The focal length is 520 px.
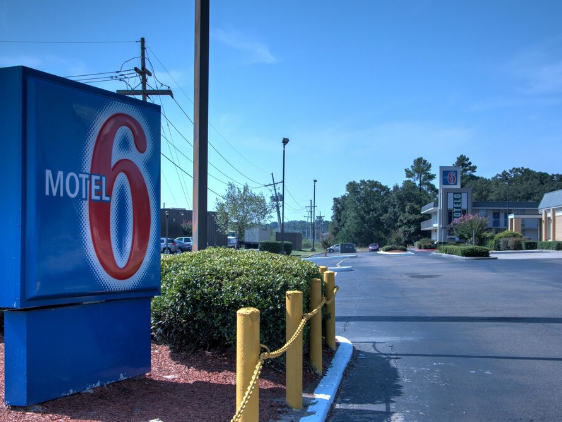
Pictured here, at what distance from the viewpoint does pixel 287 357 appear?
4.73 metres

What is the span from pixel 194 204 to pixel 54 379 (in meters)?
4.58

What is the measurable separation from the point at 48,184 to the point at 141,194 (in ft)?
3.59

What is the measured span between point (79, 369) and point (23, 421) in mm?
699

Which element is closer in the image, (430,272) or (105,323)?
(105,323)

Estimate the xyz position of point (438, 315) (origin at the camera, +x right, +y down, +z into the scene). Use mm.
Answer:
(3351, 2228, 10966)

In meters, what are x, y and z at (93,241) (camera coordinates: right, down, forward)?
(-1.70, 0.28, 4.71)

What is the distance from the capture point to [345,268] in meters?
26.0

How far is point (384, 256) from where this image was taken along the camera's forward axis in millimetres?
44870

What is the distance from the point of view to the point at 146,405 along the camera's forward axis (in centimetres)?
448

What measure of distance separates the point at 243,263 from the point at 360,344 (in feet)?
10.3

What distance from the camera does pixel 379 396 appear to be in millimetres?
5637

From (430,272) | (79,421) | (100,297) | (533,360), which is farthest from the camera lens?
(430,272)

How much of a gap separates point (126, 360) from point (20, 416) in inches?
45.7

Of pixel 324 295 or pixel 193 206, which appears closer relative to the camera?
pixel 324 295

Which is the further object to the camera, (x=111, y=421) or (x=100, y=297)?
(x=100, y=297)

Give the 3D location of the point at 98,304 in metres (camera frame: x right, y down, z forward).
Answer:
(-1.68, 0.86, 4.80)

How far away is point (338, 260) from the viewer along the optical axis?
126ft

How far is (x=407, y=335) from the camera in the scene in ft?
29.3

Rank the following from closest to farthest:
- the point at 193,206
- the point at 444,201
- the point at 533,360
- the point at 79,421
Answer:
the point at 79,421 → the point at 533,360 → the point at 193,206 → the point at 444,201

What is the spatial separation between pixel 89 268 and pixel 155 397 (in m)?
1.31

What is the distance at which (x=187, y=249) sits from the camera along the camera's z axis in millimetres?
47801

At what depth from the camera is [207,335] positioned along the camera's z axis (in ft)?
19.0
